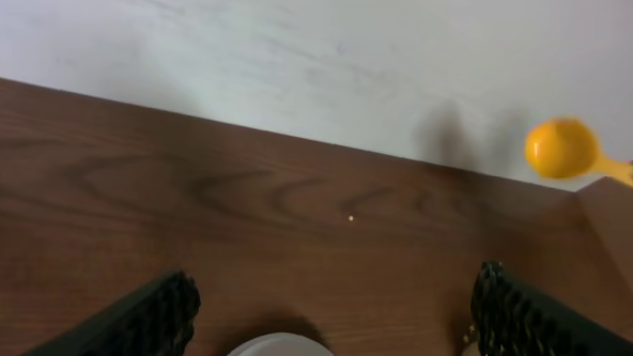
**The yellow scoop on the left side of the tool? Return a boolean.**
False

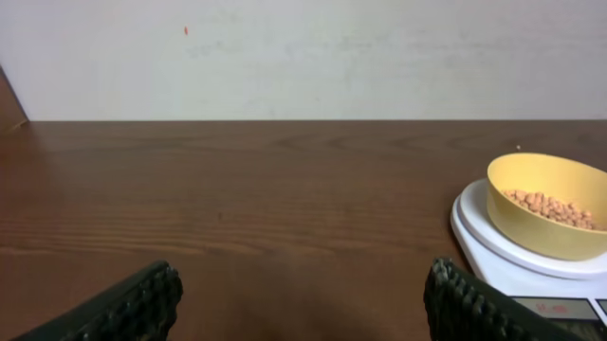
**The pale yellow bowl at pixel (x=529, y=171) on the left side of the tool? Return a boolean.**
False

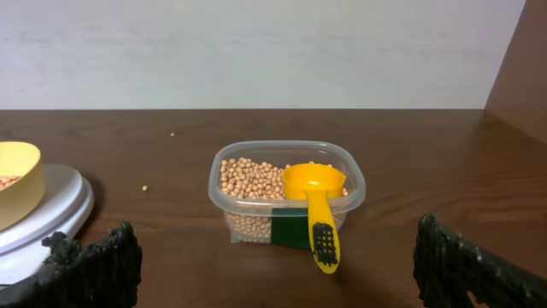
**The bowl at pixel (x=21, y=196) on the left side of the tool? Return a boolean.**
True

